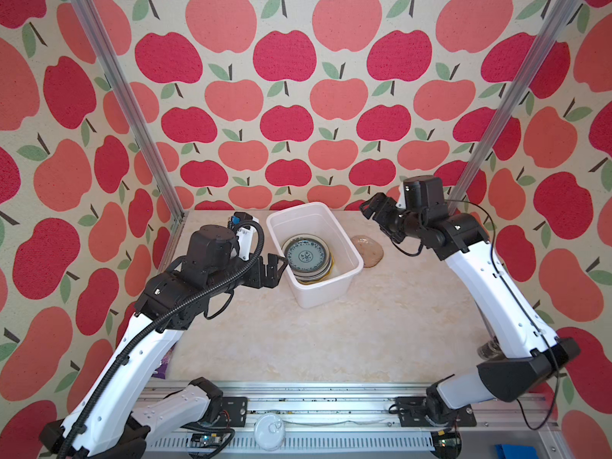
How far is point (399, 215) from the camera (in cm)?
60.7
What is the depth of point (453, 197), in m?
1.177
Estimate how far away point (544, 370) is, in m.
0.392
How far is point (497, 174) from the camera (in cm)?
96.7
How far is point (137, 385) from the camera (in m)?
0.394
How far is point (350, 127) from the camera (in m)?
0.986
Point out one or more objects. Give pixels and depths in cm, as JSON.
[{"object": "white round cap", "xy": [269, 428], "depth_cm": 68.2}]
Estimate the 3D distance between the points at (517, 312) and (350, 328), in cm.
54.0
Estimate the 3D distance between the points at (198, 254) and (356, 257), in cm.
54.8
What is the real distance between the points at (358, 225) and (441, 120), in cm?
48.3
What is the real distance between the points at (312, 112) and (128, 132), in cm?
61.2
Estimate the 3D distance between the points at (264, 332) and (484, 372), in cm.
61.0
